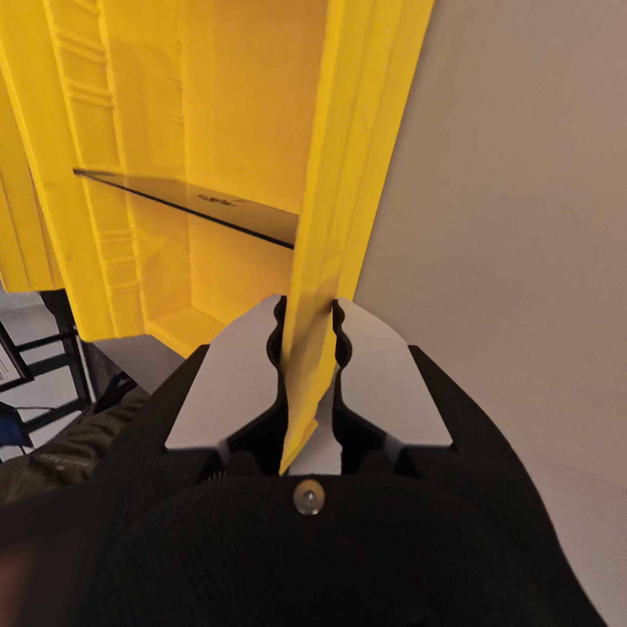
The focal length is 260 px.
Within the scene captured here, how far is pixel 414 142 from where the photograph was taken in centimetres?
14.4

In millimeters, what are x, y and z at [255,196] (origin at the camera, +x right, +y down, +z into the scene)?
(-44, -88, 198)

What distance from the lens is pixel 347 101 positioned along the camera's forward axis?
3.49 inches

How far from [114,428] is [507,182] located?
2.047 feet

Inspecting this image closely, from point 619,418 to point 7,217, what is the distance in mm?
571

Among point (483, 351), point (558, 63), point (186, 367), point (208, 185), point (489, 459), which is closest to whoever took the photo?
point (489, 459)

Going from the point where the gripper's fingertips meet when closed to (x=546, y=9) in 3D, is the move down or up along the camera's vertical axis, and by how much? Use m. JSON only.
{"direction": "up", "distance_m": 0.116}

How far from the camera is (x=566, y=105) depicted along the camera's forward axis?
0.111m

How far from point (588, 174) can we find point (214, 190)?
22.7 cm

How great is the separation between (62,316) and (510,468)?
75.1 cm

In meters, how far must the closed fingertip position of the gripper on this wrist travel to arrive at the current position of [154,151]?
0.183

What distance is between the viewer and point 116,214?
20.7cm

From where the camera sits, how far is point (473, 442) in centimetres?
6.4

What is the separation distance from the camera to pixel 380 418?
69 millimetres

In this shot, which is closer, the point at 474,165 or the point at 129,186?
the point at 474,165

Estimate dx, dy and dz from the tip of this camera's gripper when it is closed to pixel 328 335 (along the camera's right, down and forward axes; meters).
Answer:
(0.010, 0.020, 0.011)

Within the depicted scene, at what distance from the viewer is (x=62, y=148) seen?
6.86 inches

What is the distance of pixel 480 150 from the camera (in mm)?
130

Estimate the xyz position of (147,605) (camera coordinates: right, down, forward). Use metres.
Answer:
(-0.024, 0.043, 0.038)

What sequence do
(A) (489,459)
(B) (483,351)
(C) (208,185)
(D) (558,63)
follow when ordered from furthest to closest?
(C) (208,185) > (B) (483,351) > (D) (558,63) > (A) (489,459)

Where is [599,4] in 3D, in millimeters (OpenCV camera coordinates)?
(108, -116, 99)

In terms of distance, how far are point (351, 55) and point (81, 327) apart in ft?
0.859

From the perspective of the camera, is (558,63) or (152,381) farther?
(152,381)

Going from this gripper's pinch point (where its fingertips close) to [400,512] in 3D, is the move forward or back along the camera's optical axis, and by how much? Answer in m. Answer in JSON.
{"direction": "back", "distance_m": 0.097}

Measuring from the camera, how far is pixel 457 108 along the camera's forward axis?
0.426 feet

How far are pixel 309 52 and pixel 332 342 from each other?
0.170 m

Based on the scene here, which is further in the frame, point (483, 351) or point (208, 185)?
point (208, 185)
